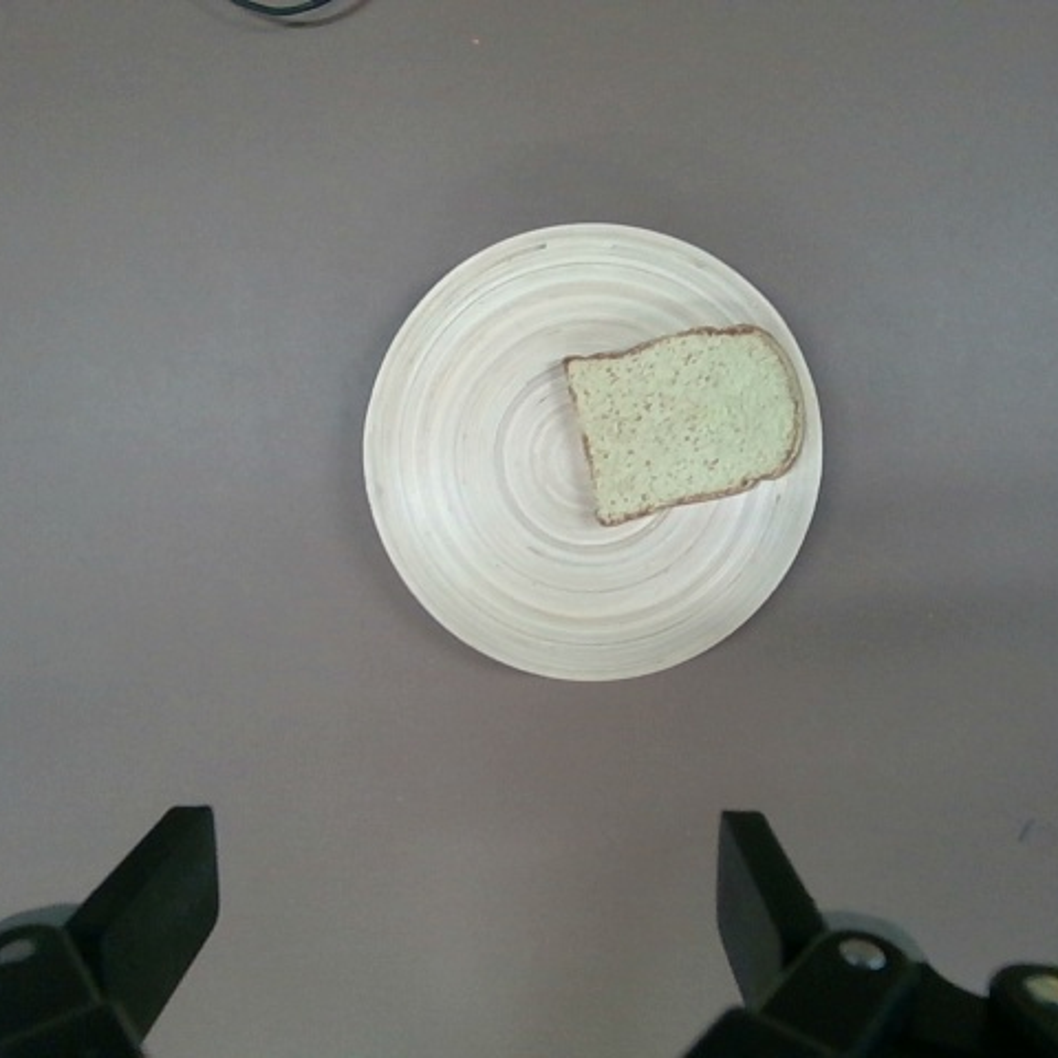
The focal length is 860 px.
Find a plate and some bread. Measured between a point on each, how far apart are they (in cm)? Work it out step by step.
Plate: at (472, 446), depth ≈ 59.1 cm
Bread: at (693, 413), depth ≈ 55.6 cm
Gap in the image plane ≈ 14.6 cm
Depth gap = 59.1 − 55.6 = 3.5 cm
Distance = √(gap in the image plane² + depth gap²) = √(14.6² + 3.5²) = 15.0 cm
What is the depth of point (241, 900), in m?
0.652
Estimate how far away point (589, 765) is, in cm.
63.0
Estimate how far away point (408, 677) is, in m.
0.628
